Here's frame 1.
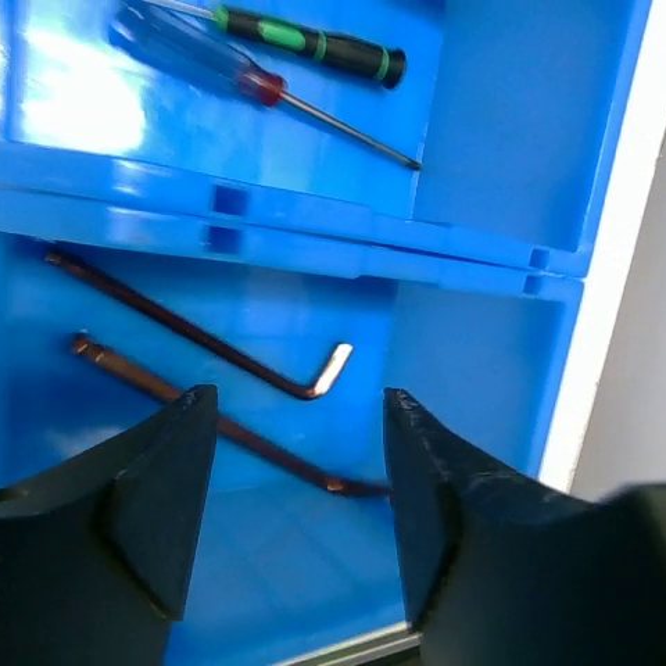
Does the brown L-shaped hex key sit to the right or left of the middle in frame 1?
left

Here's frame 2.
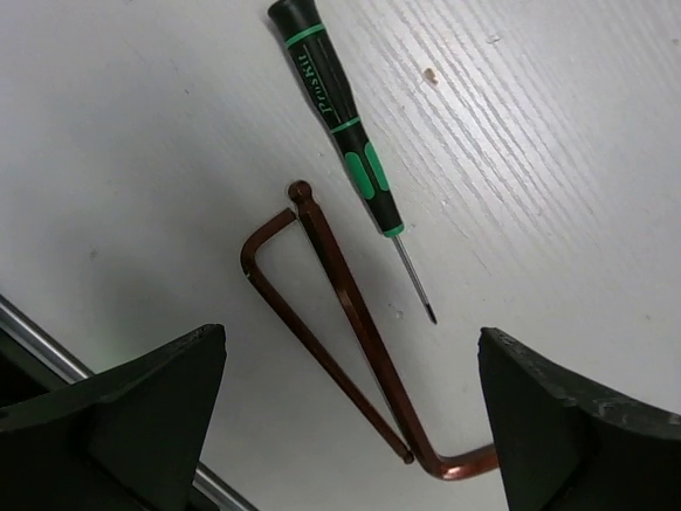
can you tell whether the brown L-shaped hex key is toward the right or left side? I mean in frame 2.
right

